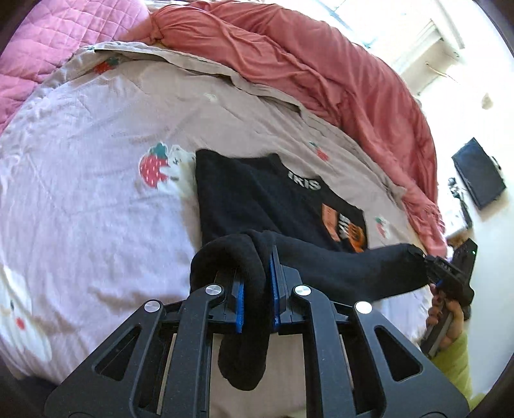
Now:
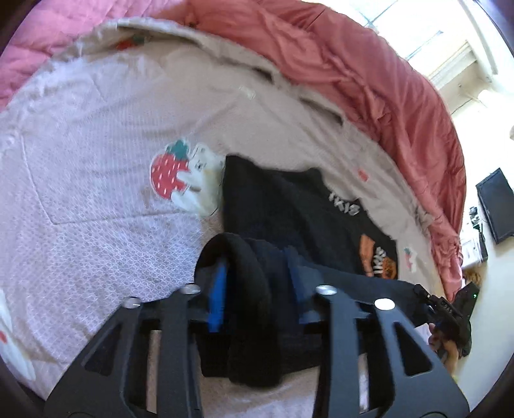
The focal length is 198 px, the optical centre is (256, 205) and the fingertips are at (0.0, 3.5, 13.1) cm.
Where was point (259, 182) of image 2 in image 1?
[225, 169]
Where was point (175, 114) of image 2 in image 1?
[153, 124]
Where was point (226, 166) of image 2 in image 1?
[197, 159]
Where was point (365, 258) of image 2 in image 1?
[329, 224]
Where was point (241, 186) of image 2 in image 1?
[209, 174]
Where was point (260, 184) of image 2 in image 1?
[226, 171]
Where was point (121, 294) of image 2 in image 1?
[126, 259]
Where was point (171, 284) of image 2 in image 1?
[163, 249]
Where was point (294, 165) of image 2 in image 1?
[254, 152]
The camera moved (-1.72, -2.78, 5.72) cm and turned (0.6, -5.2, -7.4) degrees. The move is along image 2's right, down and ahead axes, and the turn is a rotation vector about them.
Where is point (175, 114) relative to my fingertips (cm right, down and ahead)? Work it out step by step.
Match in image 1: (153, 124)
Lens distortion: too large to triangulate
Depth by eye ≈ 21.6 cm
Right of the camera ≈ -10.3 cm
Down from the camera ≈ -11.4 cm
From the fingertips = (right, down, depth) - fingertips = (-10.3, -11.4, 21.6) - (0.0, 3.5, 13.1) = (-10.3, -14.9, 8.5) cm
If I closed now, would that point be between the fingertips? no
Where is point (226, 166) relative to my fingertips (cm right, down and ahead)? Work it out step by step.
Match in image 1: (197, 159)
Lens distortion: too large to triangulate
Depth by eye ≈ 20.5 cm
Right of the camera ≈ -3.1 cm
Down from the camera ≈ -4.2 cm
From the fingertips = (right, down, depth) - fingertips = (-3.1, -4.2, 20.5) - (0.0, 3.5, 13.1) = (-3.1, -7.7, 7.4) cm
If I closed now, would that point be between the fingertips? no
